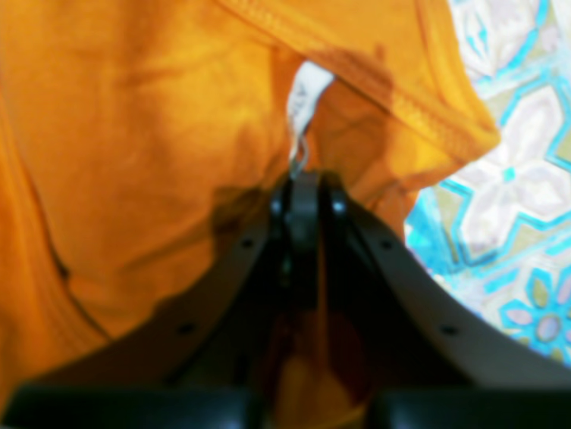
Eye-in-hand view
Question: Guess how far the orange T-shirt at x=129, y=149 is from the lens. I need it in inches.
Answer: Approx. 4.7 in

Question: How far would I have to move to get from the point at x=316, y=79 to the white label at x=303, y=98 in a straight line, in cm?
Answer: Approx. 0.8 cm

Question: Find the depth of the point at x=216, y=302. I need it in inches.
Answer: Approx. 2.6 in

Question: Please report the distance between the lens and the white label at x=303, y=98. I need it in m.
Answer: Approx. 0.124 m

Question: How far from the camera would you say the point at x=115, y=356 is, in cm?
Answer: Approx. 5.4 cm

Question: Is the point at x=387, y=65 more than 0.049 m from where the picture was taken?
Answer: Yep

